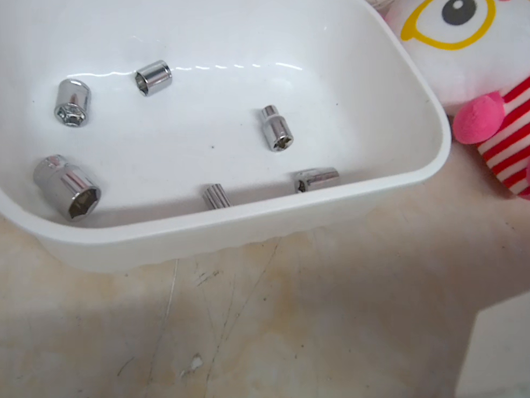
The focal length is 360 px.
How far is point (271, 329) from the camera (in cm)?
20.4
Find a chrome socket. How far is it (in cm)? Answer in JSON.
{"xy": [68, 188], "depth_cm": 18.9}
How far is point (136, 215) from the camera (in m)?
0.215
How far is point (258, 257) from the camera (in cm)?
22.3
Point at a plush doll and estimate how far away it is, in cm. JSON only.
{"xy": [466, 20], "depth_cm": 25.5}
